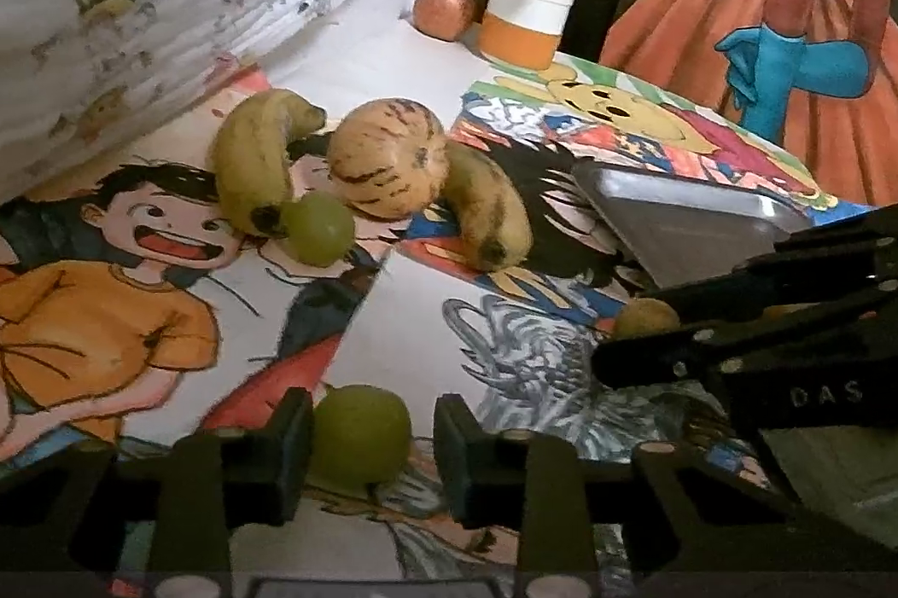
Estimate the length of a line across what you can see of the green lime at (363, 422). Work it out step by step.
Real size ≈ 2.5 cm
Opposite edges: (358, 486), (366, 385)
Size in the image = √((366 − 358)² + (486 − 385)²) = 101 px
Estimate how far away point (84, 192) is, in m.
0.236
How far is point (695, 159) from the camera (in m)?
0.436
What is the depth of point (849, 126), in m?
0.737
